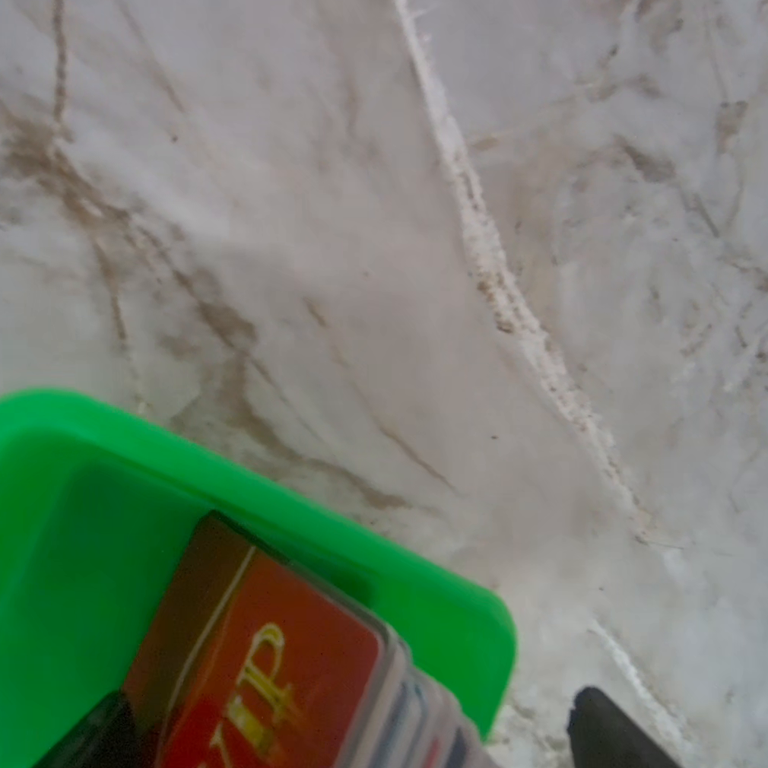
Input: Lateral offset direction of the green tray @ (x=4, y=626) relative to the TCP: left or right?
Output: Left.
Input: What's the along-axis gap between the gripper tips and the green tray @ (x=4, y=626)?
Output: Around 0.011 m forward.
